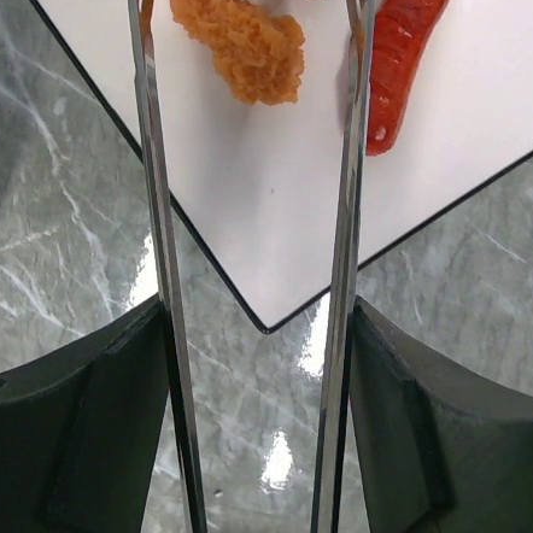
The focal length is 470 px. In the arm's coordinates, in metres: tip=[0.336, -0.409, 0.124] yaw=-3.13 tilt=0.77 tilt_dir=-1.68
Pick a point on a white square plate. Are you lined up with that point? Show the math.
White square plate: at (461, 100)
Where the gripper would land if lowered vertically: (248, 260)
Offset right in the image ≈ 0.108 m
Offset up in the image ≈ 0.081 m
Image right, in the arm's axes = (cos(yaw), sin(yaw)) = (cos(-3.13), sin(-3.13)) = (-1.000, -0.012)
Image up, in the arm's axes = (-sin(yaw), cos(yaw)) = (0.012, -1.000)
Move = offset right × image right + offset up × image up = 0.108 × (-1.000, -0.012) + 0.081 × (0.012, -1.000) = (-0.107, -0.082) m
Target = tip + move = (0.336, -0.409) + (-0.107, -0.082) = (0.229, -0.491) m
Length of the move = √((-0.107)² + (-0.082)²) = 0.135 m
Lined up (within 0.02 m)? 0.135 ≥ 0.02, so no
